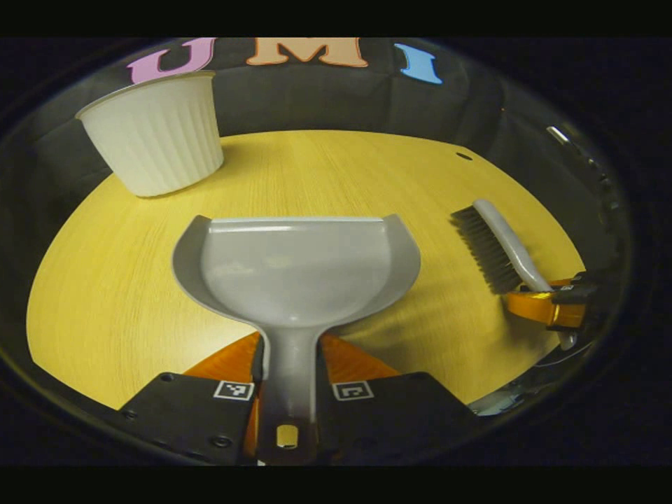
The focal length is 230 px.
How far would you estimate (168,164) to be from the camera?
213 millimetres

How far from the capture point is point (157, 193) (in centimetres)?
23.9

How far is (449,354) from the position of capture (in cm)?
14.9

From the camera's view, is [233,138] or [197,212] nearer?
[197,212]

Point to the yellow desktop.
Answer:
[127, 280]

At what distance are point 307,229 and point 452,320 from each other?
6.25 inches

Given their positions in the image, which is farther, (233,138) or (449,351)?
(233,138)

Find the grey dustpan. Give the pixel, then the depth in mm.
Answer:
[294,269], 170 mm

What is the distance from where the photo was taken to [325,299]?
15.8 cm

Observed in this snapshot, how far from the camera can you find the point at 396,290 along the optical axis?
14.6cm

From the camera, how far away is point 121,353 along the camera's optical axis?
102 mm

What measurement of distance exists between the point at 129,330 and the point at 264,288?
0.447 feet

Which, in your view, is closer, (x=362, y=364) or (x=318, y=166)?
(x=362, y=364)

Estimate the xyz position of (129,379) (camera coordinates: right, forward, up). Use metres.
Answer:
(-0.155, 0.090, -0.119)

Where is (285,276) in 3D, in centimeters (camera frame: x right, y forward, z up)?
(-3.8, 16.6, -2.2)

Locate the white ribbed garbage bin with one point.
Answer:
(154, 136)

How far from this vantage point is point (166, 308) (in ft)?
0.47

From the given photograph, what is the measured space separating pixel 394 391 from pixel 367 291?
0.326 feet

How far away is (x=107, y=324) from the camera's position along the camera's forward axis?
114mm

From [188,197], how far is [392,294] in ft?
0.93

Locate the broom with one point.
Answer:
(493, 245)
